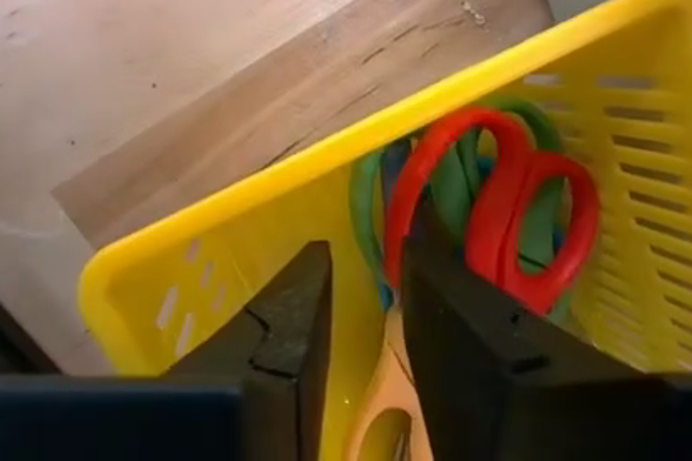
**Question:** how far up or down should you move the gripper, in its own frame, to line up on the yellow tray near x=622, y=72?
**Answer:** up 3.7 cm

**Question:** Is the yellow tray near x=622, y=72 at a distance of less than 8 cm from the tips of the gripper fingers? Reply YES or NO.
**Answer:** YES

